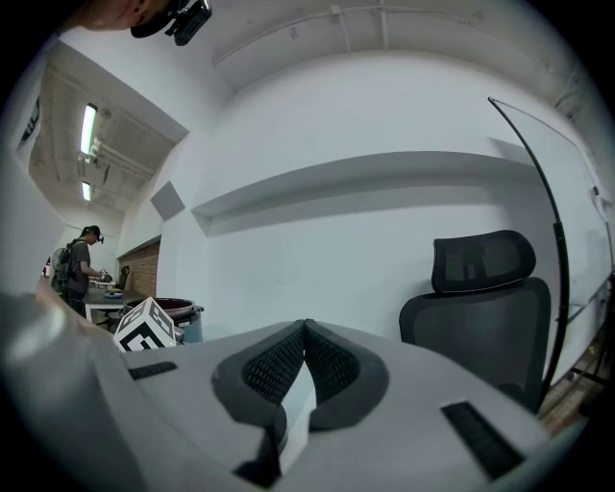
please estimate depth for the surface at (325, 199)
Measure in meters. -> 0.637 m.
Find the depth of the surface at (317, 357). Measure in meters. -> 0.088 m.
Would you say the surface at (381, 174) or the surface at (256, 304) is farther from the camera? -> The surface at (256, 304).
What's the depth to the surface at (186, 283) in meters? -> 0.690 m.
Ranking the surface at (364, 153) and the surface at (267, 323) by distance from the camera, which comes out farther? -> The surface at (267, 323).
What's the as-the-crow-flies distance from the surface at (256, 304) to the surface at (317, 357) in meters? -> 0.653 m.
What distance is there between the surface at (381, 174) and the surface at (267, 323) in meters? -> 0.834 m.
